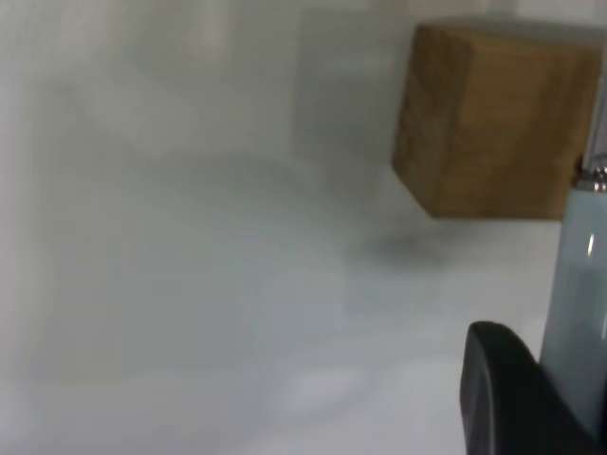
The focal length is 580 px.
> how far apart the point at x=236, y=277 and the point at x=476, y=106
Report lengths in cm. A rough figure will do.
~7 centimeters
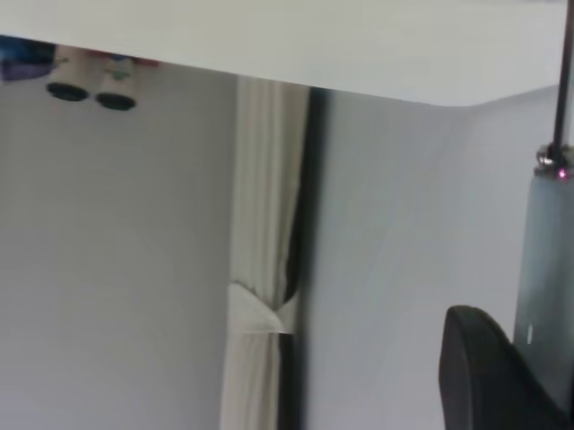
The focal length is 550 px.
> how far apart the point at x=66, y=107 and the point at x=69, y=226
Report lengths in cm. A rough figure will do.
~28 centimeters
